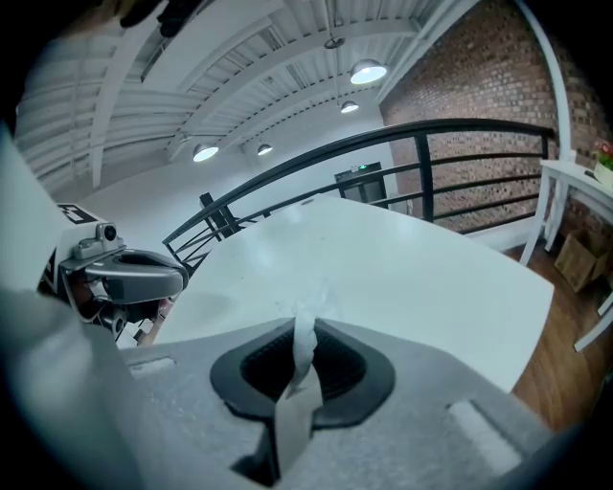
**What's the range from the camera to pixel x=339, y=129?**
~426.3 centimeters

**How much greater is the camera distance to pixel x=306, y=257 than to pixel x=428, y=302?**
~15.0 centimeters

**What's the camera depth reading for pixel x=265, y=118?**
~314.8 centimeters

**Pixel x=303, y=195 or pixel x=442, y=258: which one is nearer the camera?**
Pixel x=442, y=258

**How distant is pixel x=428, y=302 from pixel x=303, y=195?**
~87.2 centimeters

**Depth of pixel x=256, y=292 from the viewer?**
~22.7 centimeters

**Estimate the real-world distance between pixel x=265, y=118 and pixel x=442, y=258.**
~491.9 centimeters

